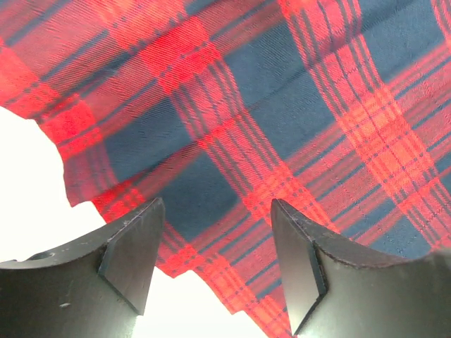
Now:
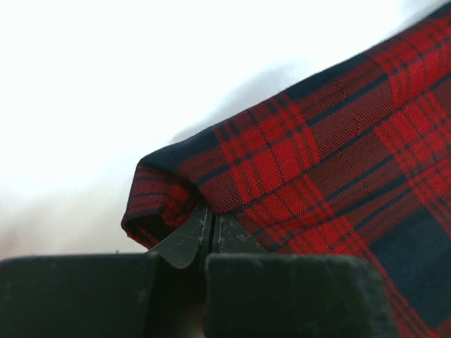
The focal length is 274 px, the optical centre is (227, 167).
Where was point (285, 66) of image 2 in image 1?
out of view
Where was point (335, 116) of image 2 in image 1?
out of view
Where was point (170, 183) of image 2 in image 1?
moved
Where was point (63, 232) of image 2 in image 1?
out of view
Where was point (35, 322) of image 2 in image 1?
on the gripper
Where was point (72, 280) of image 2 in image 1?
on the gripper
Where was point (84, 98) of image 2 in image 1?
out of view
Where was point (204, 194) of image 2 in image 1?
moved
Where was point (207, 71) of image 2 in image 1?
out of view
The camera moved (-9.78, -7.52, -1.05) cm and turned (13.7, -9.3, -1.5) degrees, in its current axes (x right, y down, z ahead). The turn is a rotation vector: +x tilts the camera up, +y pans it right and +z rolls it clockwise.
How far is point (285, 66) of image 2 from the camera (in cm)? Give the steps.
Same point in image 1: out of view, so can't triangulate
Depth by eye ~ 17.7 cm
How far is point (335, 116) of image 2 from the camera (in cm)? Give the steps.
Same point in image 1: out of view, so can't triangulate
Depth by eye ~ 14.3 cm
